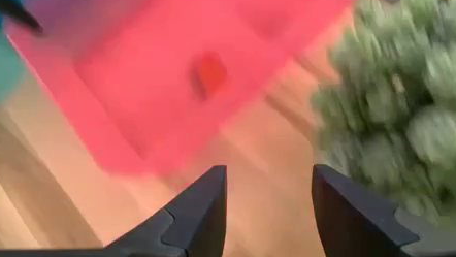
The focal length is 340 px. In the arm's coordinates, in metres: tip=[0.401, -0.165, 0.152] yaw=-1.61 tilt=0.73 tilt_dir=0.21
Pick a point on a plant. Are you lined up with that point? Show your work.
Plant: pixel (443, 109)
Spot straight below the gripper: (299, 215)
Gap right in the image ≈ 0.064 m
Gap up in the image ≈ 0.030 m
Image right, in the arm's axes = (cos(yaw), sin(yaw)) = (cos(-1.61), sin(-1.61)) = (-0.039, -0.999)
Image up, in the arm's axes = (-sin(yaw), cos(yaw)) = (0.999, -0.039)
Move = gap right × image right + gap up × image up = 0.064 × (-0.039, -0.999) + 0.030 × (0.999, -0.039) = (0.027, -0.065) m
Target = tip + move = (0.401, -0.165) + (0.027, -0.065) = (0.428, -0.230) m
Length of the move = √(0.027² + (-0.065)²) = 0.070 m
Lined up (within 0.02 m)? 0.070 ≥ 0.02, so no
